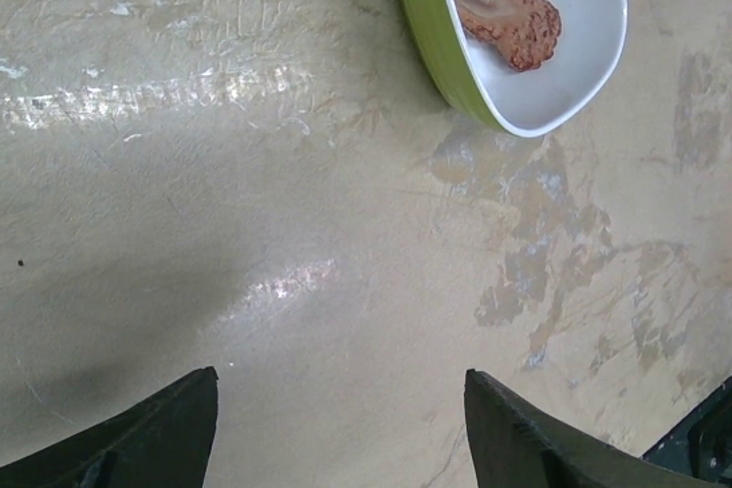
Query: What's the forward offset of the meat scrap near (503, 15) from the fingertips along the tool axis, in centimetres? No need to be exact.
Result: Around 15 cm
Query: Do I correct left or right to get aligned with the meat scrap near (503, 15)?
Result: Right
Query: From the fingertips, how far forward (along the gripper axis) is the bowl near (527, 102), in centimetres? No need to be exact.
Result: Around 13 cm
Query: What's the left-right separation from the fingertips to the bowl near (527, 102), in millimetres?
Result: Right 79 mm
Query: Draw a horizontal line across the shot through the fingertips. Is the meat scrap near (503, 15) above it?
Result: Yes
